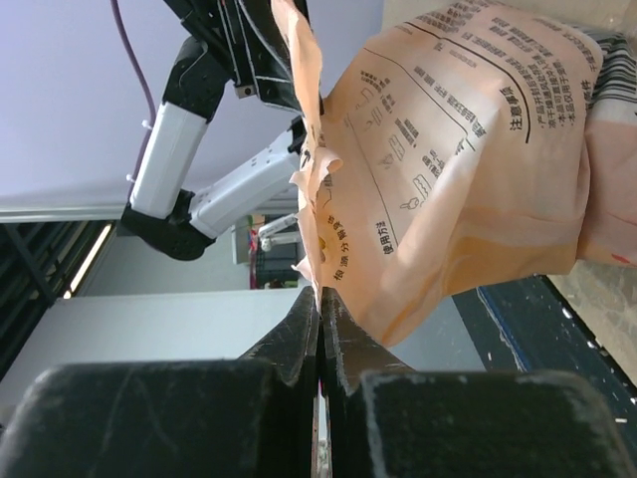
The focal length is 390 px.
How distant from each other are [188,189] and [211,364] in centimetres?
89.6

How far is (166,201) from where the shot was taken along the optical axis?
52.6 cm

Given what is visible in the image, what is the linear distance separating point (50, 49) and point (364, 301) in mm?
789

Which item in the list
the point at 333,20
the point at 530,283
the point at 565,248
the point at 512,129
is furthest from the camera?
the point at 333,20

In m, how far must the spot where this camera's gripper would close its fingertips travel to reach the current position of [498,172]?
0.082

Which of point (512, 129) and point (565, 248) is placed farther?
point (565, 248)

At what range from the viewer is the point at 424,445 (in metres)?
0.030

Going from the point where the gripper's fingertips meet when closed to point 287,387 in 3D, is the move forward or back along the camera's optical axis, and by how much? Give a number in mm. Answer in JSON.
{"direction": "back", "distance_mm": 108}

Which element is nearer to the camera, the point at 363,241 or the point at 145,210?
the point at 363,241

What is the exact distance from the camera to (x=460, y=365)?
38.1 cm

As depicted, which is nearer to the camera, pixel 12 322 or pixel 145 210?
pixel 145 210

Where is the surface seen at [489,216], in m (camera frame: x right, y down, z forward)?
(0.067, -0.012, 0.160)

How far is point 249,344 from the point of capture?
2.801 m

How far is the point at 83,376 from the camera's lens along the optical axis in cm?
3.4

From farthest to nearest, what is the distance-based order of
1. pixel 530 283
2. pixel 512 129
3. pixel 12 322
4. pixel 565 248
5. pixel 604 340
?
1. pixel 12 322
2. pixel 530 283
3. pixel 604 340
4. pixel 565 248
5. pixel 512 129

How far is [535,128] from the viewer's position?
150mm

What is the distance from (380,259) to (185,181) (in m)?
0.788

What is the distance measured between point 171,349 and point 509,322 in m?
2.853

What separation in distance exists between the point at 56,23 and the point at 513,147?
0.783m

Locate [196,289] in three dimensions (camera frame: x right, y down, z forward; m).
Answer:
(-1.069, 0.363, 3.220)

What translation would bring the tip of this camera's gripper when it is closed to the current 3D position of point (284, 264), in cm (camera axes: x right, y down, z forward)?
(-34.7, 14.1, 309.4)

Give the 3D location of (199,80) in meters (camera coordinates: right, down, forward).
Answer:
(-0.133, -0.173, 0.408)

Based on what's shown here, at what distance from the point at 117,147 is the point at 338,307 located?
32.65 inches

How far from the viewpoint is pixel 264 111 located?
0.770 m

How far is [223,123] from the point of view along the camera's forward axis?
77.7 centimetres

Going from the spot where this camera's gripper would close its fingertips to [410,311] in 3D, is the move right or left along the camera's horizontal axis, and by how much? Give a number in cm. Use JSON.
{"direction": "right", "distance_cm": 3.4}

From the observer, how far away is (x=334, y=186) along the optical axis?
180 mm
